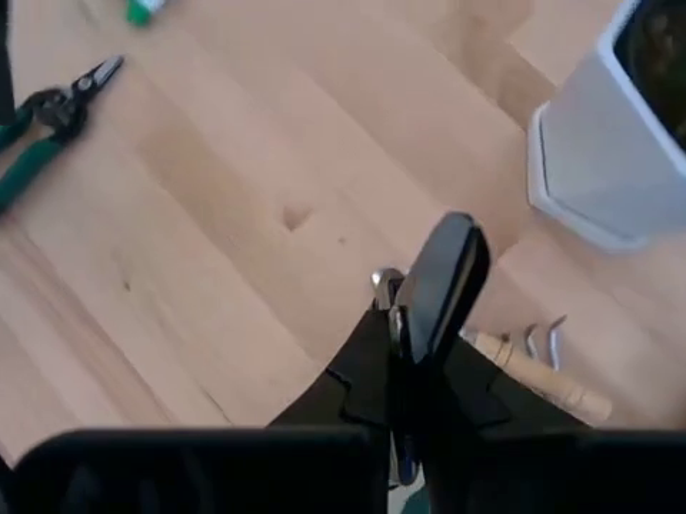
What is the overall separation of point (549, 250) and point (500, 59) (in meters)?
0.162

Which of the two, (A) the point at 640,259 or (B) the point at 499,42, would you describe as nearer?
(A) the point at 640,259

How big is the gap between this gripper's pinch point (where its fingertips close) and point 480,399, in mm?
44

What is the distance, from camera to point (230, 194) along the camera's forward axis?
0.345m

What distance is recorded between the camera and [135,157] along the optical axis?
35.2 centimetres

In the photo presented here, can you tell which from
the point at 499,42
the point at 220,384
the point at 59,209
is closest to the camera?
the point at 220,384

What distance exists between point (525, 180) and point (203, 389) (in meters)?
0.275

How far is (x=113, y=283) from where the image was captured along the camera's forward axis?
330 mm

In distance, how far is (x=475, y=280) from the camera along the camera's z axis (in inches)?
2.81

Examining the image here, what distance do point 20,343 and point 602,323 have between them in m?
0.403

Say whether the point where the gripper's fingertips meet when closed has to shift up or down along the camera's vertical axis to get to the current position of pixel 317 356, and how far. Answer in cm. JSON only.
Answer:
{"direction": "down", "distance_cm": 5.0}

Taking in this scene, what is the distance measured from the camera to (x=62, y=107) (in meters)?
0.352

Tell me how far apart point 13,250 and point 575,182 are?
1.261 ft

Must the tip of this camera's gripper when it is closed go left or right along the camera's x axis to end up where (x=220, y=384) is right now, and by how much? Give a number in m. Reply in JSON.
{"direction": "left", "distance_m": 0.096}

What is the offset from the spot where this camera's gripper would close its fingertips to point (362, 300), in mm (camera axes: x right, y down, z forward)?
(0, 13, 218)

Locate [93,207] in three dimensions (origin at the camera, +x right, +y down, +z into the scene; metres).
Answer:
(-0.181, -0.036, 0.343)

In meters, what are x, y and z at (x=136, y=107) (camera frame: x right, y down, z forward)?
(-0.159, -0.115, 0.361)

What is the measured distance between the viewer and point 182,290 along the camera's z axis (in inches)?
12.94

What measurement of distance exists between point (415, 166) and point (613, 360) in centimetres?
19.7

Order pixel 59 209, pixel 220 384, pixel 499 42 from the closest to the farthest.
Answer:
1. pixel 220 384
2. pixel 59 209
3. pixel 499 42

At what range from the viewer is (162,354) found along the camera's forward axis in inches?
12.55

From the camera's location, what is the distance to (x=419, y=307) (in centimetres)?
8.4

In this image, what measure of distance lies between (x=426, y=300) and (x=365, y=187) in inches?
10.64

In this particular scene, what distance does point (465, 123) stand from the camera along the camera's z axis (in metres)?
0.357

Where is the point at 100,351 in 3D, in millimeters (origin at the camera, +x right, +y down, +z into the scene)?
(-164, 65, 320)

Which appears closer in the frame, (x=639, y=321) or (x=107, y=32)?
(x=639, y=321)

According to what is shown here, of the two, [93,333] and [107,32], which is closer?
[93,333]
